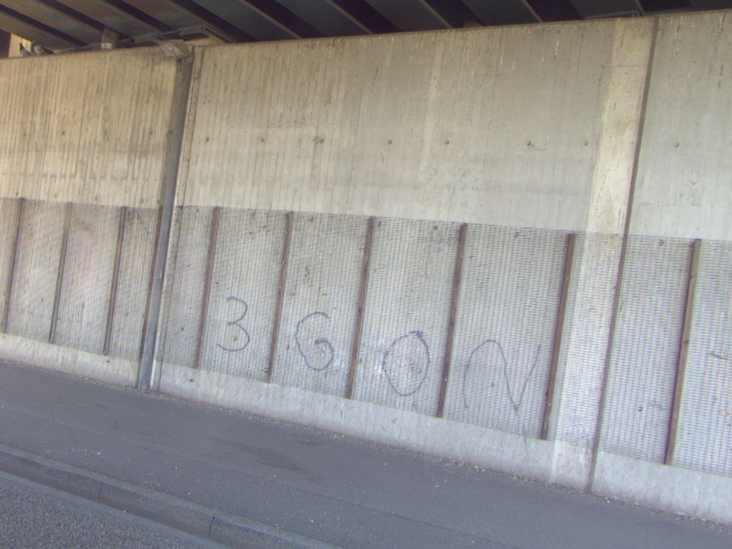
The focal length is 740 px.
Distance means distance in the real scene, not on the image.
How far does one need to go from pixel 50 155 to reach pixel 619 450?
8440mm

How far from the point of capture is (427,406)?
8124 mm

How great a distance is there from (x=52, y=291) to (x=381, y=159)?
5240 mm

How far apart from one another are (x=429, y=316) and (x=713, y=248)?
2670 millimetres

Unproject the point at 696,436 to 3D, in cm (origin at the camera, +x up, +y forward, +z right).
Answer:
(-142, 721, 294)

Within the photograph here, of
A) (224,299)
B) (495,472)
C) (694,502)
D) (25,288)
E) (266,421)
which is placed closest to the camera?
(694,502)

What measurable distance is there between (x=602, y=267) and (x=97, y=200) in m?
6.63

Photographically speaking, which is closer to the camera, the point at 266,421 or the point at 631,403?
the point at 631,403

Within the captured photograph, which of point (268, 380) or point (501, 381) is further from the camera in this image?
point (268, 380)

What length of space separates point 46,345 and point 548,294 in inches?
275

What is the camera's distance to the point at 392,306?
8.39 m

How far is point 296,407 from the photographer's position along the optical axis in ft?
28.6

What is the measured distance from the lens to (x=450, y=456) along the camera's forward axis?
7.96 meters

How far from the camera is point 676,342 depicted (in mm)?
7357

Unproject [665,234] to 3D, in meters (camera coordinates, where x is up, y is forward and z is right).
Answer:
(0.34, 7.48, 2.73)

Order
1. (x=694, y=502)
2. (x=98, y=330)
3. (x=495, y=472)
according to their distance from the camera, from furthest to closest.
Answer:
(x=98, y=330) → (x=495, y=472) → (x=694, y=502)

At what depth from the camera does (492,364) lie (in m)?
7.92

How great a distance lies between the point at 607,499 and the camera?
734cm

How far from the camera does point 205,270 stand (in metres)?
9.36

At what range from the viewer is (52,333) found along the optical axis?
33.4 feet

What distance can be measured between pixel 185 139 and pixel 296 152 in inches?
67.8

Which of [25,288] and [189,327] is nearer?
[189,327]

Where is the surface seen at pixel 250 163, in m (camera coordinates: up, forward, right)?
(1.34, 9.25, -1.46)
